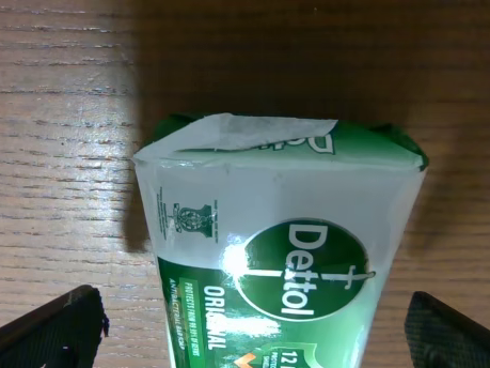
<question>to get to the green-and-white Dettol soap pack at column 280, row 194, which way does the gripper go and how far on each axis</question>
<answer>0.6cm to the right, 4.5cm up, 1.5cm back</answer>
